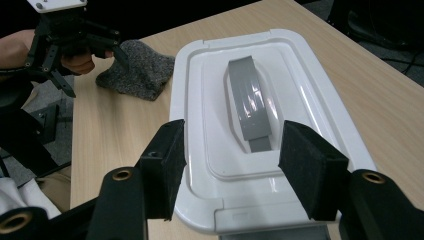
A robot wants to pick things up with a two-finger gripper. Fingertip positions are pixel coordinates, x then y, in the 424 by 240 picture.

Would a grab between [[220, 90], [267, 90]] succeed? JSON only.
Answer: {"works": true}

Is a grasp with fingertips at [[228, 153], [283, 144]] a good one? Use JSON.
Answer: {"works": false, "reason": "slips"}

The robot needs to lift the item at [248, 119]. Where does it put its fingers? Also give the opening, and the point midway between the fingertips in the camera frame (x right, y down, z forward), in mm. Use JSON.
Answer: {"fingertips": [[222, 107], [270, 101]], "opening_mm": 47, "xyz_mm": [34, -15, 214]}

